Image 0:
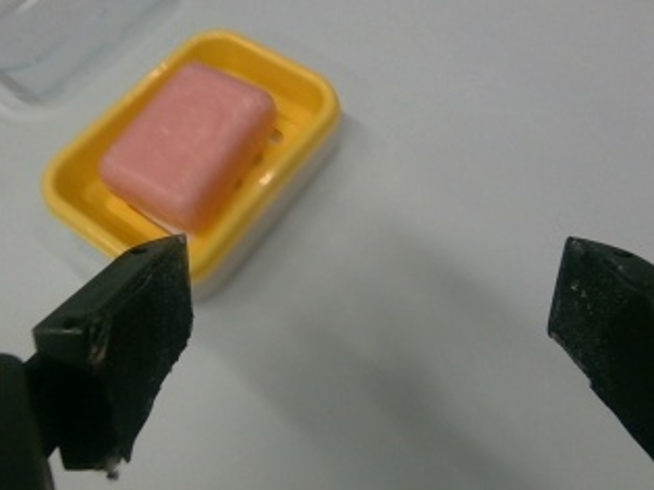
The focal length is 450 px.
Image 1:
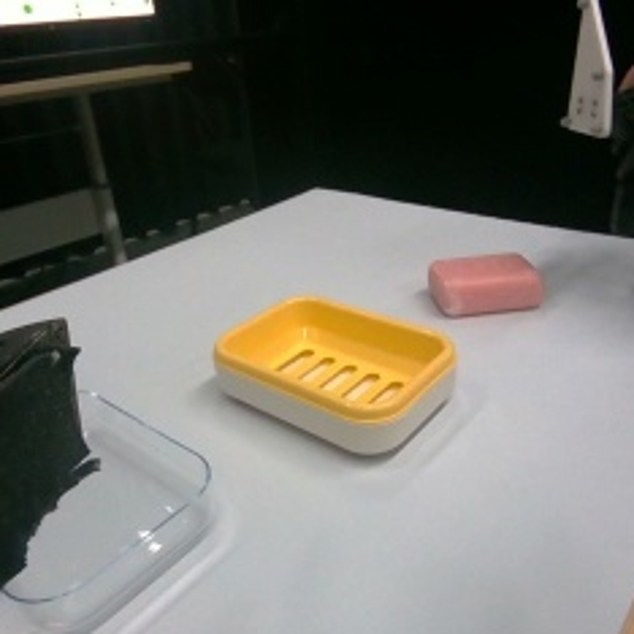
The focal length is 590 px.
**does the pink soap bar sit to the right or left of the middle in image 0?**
left

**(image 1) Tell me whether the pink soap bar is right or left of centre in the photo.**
right

